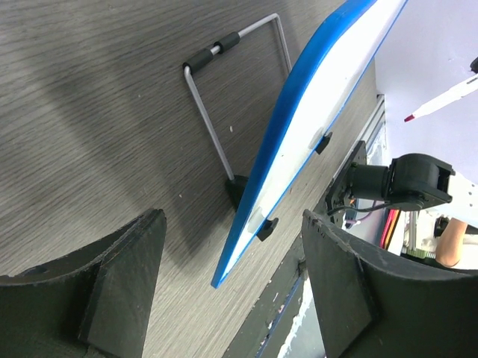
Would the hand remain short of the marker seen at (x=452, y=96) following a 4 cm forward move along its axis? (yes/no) yes
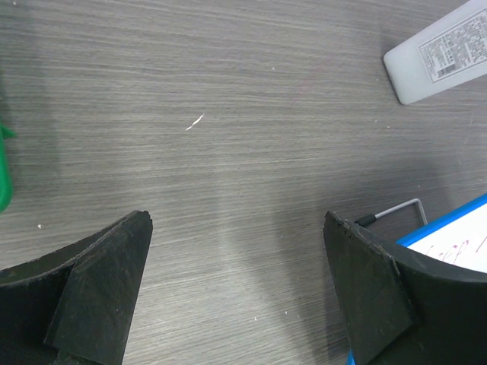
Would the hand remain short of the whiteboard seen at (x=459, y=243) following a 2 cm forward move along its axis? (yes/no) yes
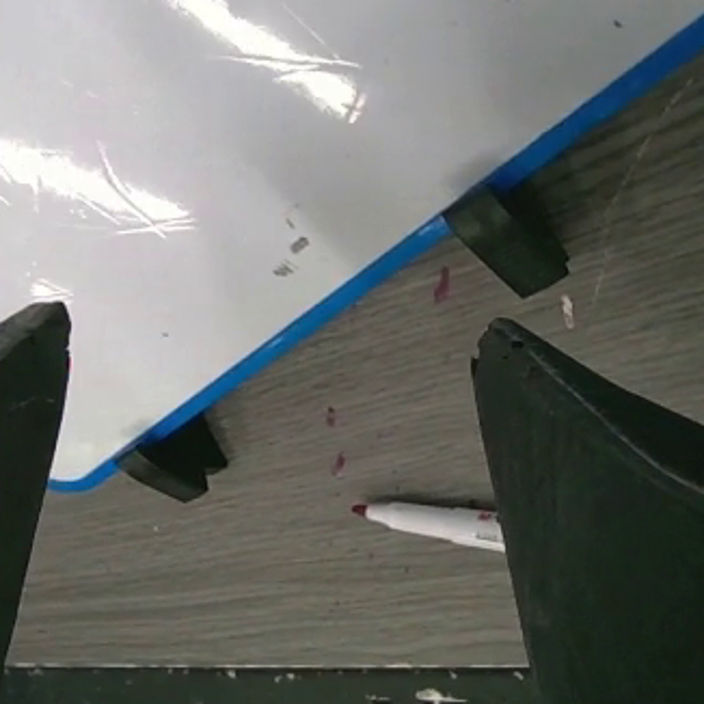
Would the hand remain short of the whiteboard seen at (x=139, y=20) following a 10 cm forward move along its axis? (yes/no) no
